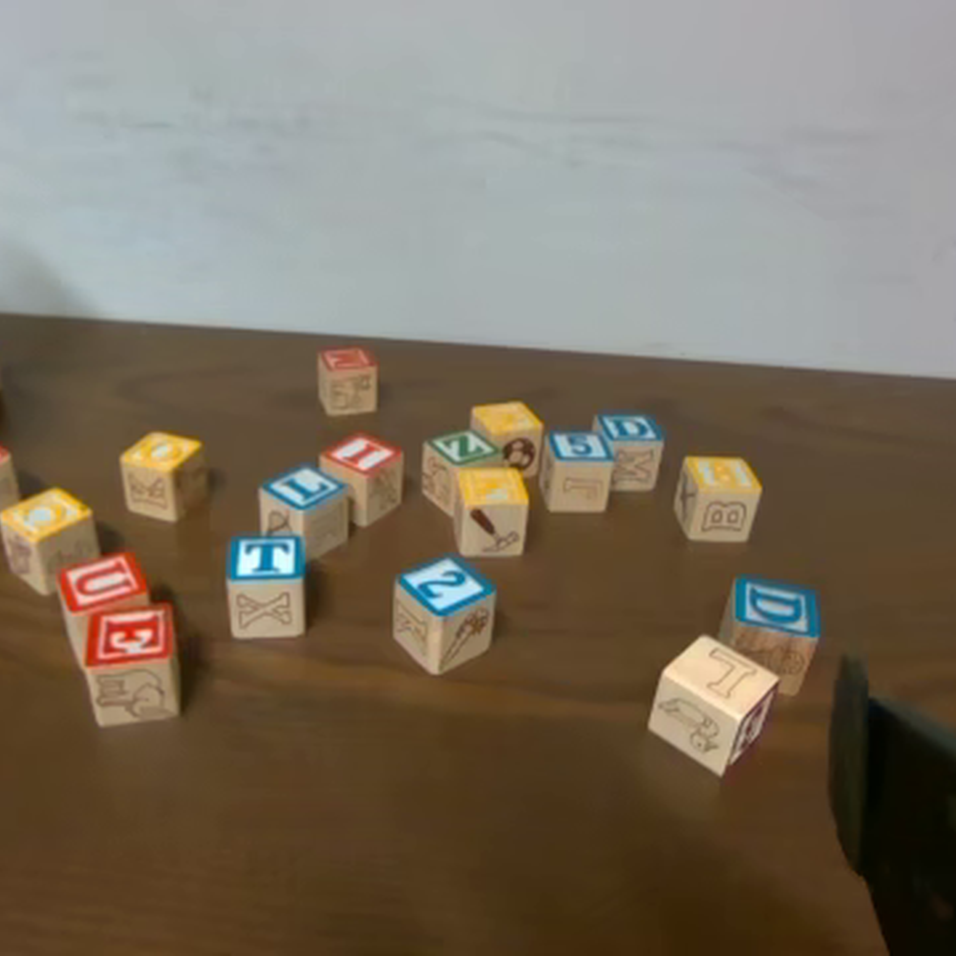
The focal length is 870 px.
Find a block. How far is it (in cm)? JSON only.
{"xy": [715, 686], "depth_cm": 29.9}
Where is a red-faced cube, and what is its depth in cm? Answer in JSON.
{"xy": [362, 463], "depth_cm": 41.5}
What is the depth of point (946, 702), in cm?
33.5
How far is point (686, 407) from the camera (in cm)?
54.4
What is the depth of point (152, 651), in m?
0.304
